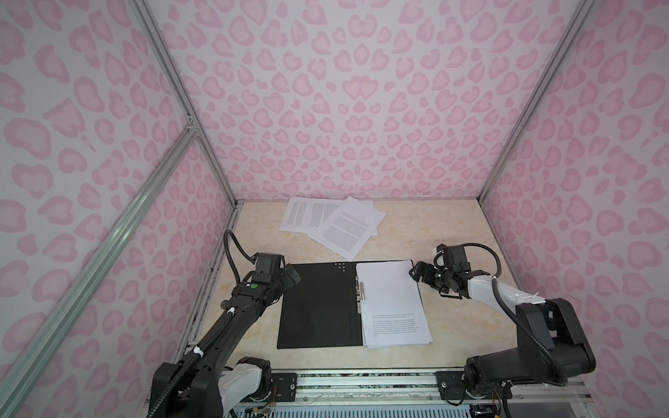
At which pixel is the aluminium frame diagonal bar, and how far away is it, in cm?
(190, 132), 90.6 cm
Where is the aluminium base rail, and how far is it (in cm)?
(405, 387), 75.7 cm
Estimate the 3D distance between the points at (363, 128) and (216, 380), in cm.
89.1
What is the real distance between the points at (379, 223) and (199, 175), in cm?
75.4
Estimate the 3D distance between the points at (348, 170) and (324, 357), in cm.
73.1
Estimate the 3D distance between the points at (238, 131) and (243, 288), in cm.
66.7
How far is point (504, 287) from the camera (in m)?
0.567
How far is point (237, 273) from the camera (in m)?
0.654
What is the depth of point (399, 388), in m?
0.756
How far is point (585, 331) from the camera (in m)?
0.753
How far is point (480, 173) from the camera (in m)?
1.158
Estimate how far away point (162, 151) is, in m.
0.817
